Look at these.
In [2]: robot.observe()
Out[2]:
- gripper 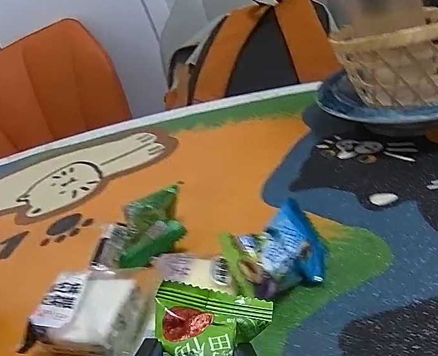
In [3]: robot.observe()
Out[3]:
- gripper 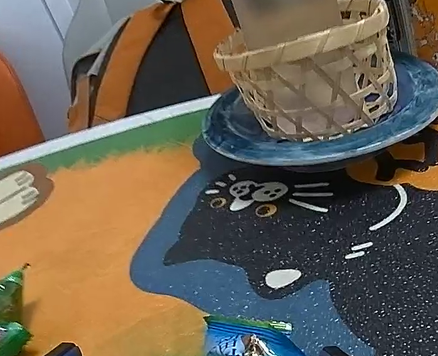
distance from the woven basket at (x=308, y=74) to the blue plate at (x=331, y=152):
1.7 inches
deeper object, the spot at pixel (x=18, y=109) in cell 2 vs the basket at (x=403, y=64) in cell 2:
the spot at pixel (x=18, y=109) in cell 2
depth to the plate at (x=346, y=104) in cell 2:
14.4 inches
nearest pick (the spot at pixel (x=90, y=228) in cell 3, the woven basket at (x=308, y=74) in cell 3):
the woven basket at (x=308, y=74) in cell 3
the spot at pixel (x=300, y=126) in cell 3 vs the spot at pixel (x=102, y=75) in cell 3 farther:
the spot at pixel (x=102, y=75) in cell 3
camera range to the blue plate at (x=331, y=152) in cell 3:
9.4 inches
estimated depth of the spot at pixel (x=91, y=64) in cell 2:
43.5 inches
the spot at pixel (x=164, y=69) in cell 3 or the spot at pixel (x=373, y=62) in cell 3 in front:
the spot at pixel (x=373, y=62) in cell 3
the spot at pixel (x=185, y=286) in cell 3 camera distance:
9.3 inches
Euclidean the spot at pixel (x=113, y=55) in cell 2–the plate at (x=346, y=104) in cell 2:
38.0 inches
